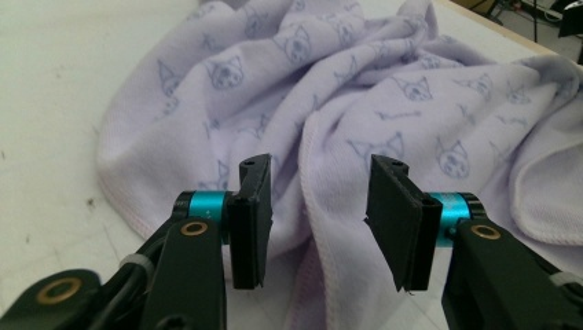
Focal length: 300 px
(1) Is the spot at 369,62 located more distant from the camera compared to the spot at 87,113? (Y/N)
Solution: Y
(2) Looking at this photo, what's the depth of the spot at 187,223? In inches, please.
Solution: approximately 2.9 inches
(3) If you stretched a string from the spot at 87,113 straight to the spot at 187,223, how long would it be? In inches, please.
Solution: approximately 6.2 inches
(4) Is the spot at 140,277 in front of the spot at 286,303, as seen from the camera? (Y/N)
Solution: Y
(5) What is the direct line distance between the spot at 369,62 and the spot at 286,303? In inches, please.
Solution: approximately 6.7 inches
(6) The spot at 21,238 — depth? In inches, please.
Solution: approximately 5.1 inches
